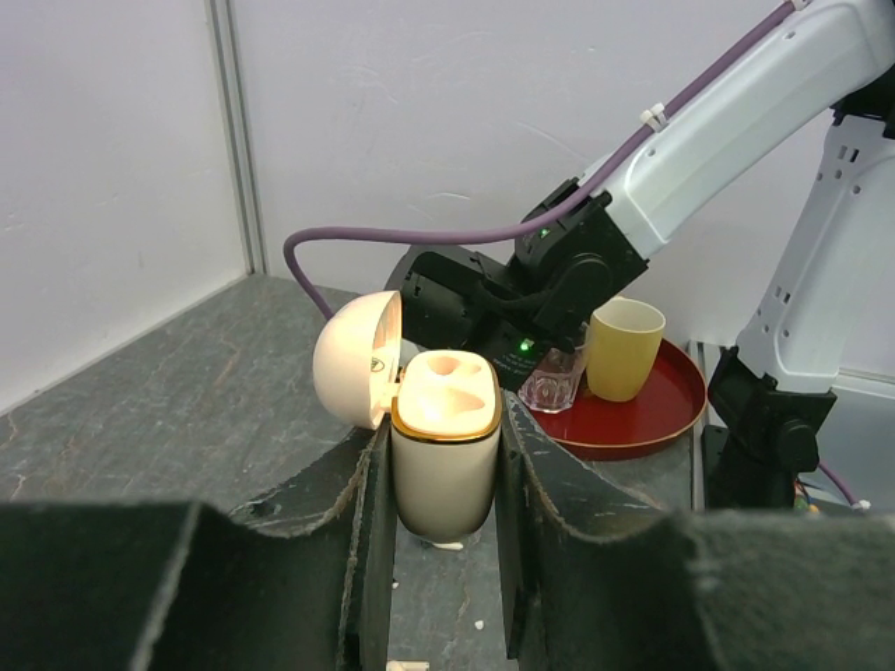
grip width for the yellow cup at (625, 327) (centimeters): 7
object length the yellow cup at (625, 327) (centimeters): 12
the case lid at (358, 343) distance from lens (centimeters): 11
